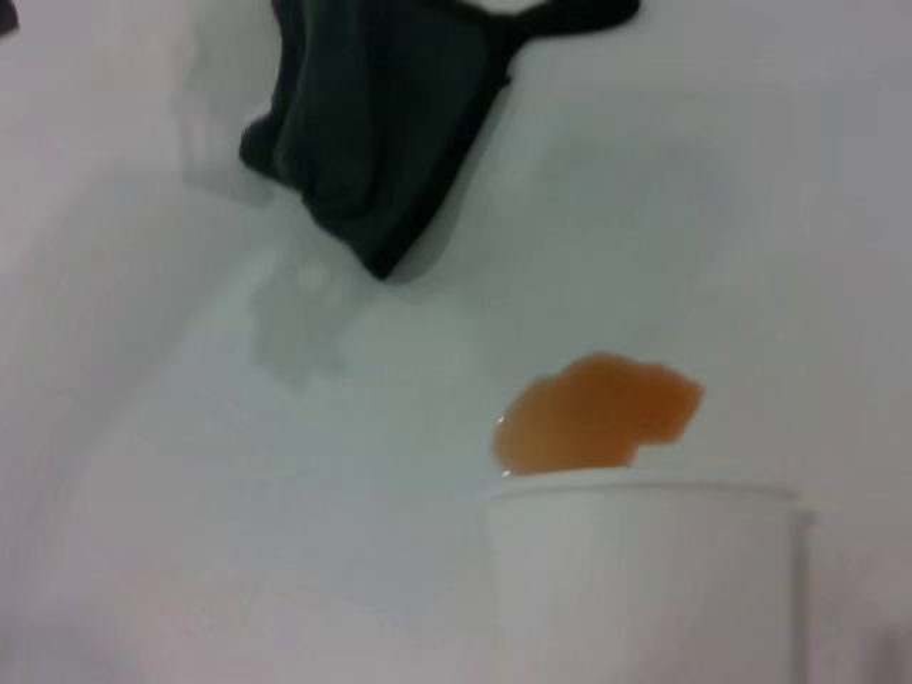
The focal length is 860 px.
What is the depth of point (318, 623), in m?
0.25
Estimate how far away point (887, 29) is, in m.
0.28
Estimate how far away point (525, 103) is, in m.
0.30
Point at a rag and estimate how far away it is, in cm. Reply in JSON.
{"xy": [378, 128], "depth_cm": 27.9}
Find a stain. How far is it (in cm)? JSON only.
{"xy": [597, 412], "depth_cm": 25.1}
